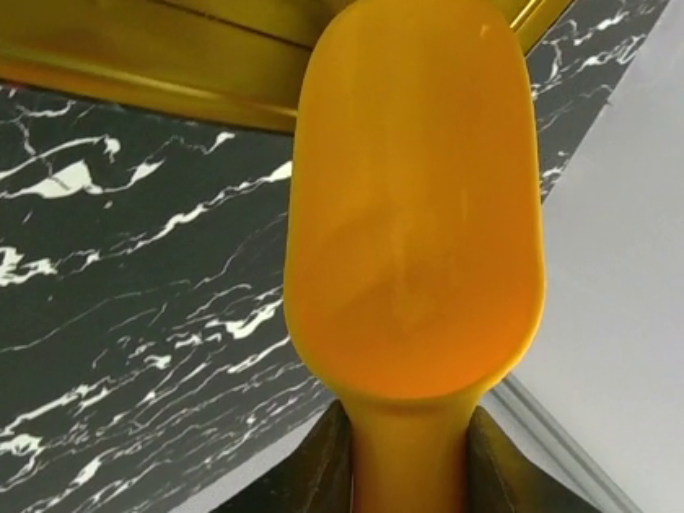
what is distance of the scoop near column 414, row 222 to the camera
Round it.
~5 in.
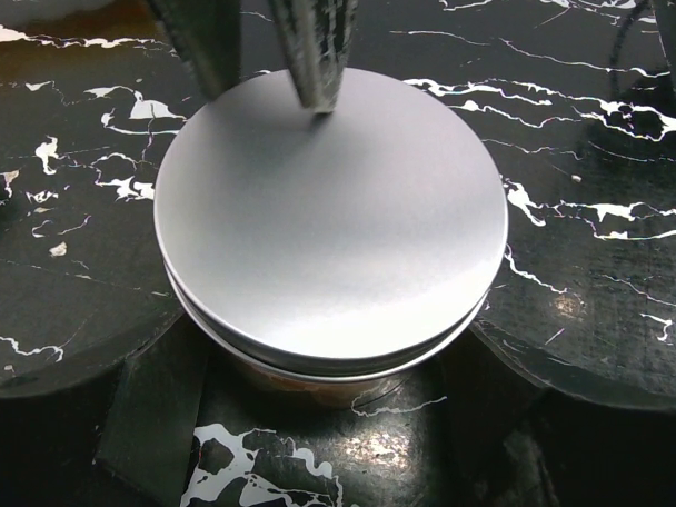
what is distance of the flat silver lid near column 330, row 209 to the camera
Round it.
~4 in.
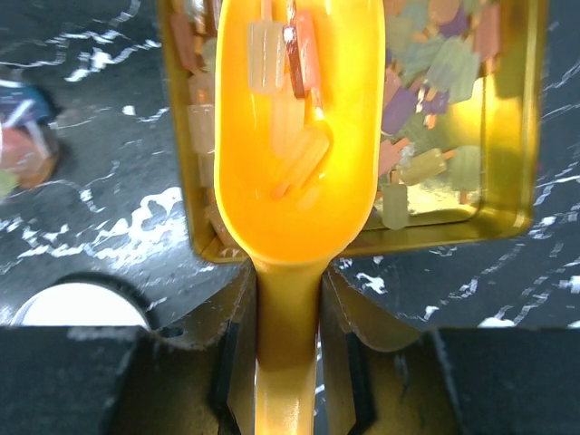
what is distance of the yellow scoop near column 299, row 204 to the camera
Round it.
~5 in.
